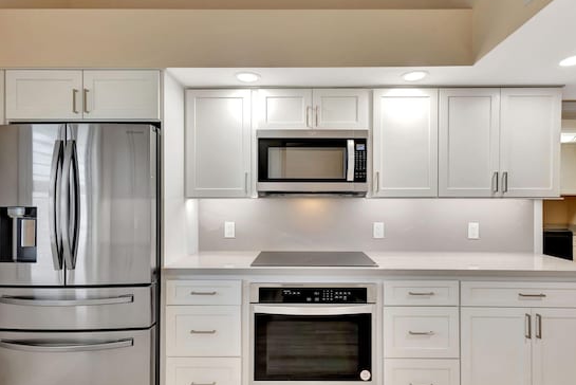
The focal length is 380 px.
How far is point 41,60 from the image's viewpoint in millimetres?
2228

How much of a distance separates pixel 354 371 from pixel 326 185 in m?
1.14

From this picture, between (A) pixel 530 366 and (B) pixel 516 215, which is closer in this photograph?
(A) pixel 530 366

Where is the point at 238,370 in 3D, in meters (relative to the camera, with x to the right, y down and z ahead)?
(-0.29, 1.04, 2.26)

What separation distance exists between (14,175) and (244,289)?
141 cm

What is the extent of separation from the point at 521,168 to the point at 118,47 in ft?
8.57

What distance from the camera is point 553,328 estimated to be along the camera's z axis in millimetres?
2132

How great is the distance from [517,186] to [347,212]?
116 centimetres

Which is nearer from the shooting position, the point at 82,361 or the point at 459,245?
the point at 82,361

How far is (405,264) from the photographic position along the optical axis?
2295mm

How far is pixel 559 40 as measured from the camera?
5.61 ft

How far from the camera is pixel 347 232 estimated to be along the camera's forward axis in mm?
2892

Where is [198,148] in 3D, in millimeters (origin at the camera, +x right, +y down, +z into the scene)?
(-597, -294, 2581)

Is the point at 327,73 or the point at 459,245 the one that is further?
the point at 459,245

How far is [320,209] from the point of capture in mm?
2906

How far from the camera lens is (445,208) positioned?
2.85m

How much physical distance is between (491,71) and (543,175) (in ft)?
2.67

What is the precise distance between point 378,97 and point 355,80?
0.22m

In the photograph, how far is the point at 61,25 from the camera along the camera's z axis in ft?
7.33

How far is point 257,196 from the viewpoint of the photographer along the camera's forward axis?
259 cm

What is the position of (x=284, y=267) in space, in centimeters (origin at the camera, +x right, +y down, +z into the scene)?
(-2, 44, 224)
